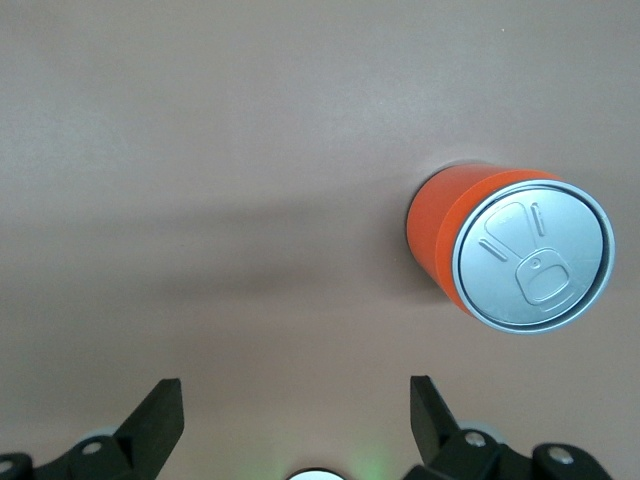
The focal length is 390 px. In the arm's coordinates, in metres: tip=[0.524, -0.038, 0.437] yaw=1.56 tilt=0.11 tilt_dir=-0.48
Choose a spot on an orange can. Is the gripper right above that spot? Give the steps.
Orange can: at (514, 242)
Spot straight below the gripper: (326, 218)
Offset right in the picture ≈ 0.196 m
Offset up in the picture ≈ 0.007 m (as if seen from straight overhead; perspective puts the point's pixel below the landing spot)
Picture right, in the arm's axes = (cos(yaw), sin(yaw)) = (cos(1.56), sin(1.56)) = (0.011, 1.000)
Picture up, in the arm's axes = (-sin(yaw), cos(yaw)) = (-1.000, 0.011)
Move = offset right × picture right + offset up × picture up = 0.196 × (0.011, 1.000) + 0.007 × (-1.000, 0.011) = (-0.005, 0.196) m
Goal = tip + move = (0.524, -0.038) + (-0.005, 0.196) = (0.519, 0.158) m
Distance to move = √((-0.005)² + 0.196²) = 0.196 m
Lined up (within 0.02 m)? 0.196 ≥ 0.02, so no
